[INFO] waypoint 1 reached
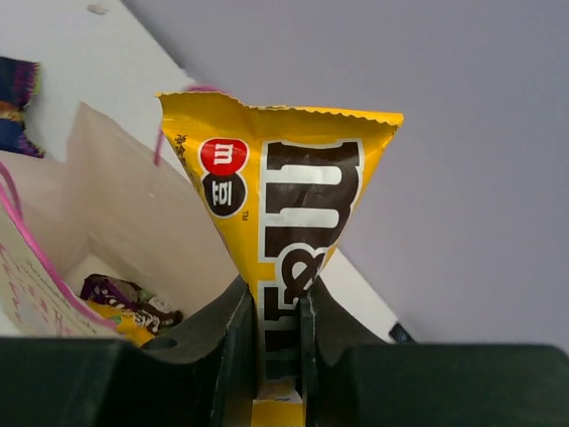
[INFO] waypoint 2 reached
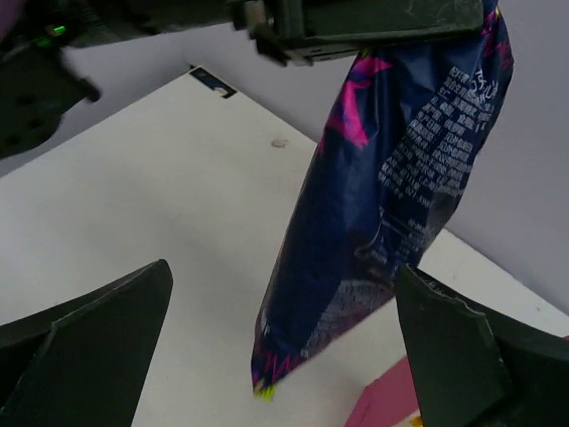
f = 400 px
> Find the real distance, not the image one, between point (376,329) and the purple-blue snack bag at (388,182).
41.3 cm
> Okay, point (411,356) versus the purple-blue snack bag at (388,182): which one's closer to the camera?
point (411,356)
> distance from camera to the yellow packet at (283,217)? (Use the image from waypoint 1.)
10.9 cm
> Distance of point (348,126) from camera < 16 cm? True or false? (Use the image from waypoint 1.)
true
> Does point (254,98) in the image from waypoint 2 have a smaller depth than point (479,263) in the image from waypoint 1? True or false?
false
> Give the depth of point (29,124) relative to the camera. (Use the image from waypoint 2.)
19.9 cm
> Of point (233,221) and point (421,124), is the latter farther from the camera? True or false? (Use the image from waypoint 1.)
true
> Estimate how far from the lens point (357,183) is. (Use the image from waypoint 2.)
18.2 cm
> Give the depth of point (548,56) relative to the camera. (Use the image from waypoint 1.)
33.6 cm
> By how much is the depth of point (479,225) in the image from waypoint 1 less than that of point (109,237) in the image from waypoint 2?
14.9 cm
